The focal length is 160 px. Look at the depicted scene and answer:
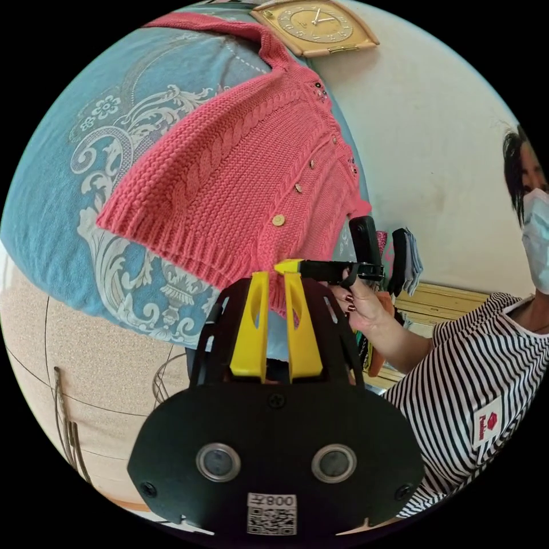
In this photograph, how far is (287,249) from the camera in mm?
261

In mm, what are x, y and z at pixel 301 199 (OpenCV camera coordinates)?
(44, -148, 276)

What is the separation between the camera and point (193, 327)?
0.582 feet

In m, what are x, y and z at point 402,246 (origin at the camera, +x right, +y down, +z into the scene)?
(0.721, -0.191, 0.751)

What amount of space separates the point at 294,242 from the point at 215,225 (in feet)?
0.46

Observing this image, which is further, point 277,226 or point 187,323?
point 277,226

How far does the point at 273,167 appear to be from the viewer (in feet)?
0.74

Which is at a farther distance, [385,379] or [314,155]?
[385,379]

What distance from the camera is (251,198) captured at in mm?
205

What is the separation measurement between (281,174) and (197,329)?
10.68 inches

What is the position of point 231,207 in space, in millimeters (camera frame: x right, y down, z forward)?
(-56, -89, 182)

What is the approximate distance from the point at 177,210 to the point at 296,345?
0.15 meters

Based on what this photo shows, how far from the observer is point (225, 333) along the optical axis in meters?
0.08

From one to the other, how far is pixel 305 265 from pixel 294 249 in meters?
0.07

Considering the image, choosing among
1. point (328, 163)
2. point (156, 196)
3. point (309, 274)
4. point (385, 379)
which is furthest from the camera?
point (385, 379)

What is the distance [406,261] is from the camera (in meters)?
0.73

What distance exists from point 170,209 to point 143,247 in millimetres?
47

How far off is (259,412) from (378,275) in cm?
26.6

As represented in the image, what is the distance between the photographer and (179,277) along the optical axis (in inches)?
6.26

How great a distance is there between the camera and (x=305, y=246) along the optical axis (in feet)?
1.06

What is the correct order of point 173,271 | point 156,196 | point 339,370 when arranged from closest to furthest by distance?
point 339,370
point 156,196
point 173,271

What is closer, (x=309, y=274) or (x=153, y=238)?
(x=153, y=238)

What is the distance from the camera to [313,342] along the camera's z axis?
0.241 feet
